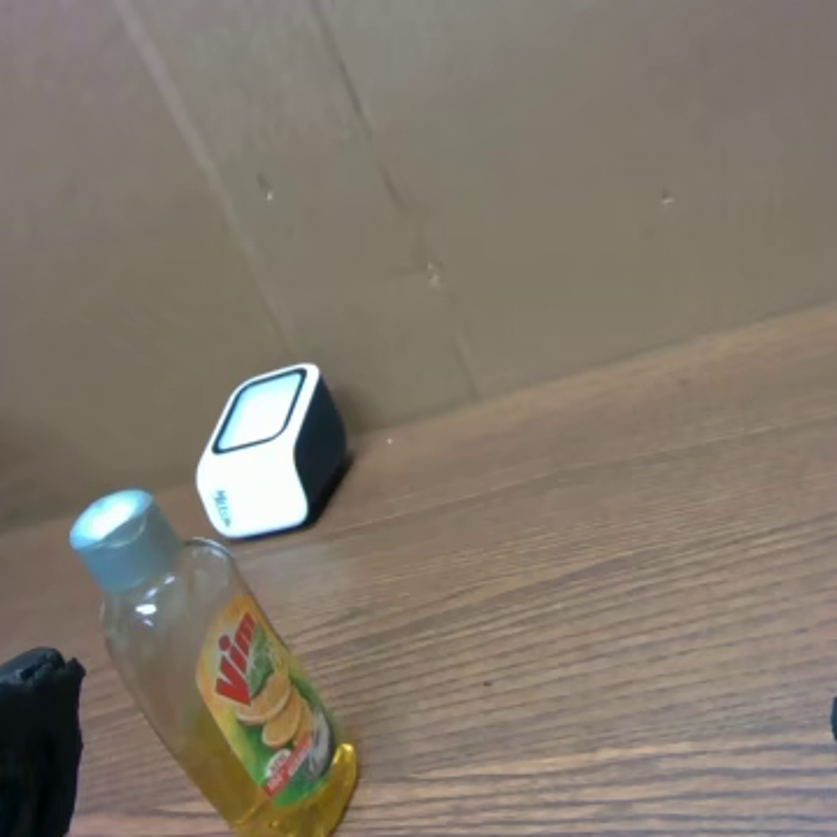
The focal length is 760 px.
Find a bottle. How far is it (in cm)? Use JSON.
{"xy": [222, 689], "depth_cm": 28.1}
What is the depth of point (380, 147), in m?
0.579
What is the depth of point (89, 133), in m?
0.611
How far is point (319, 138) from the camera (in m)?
0.582
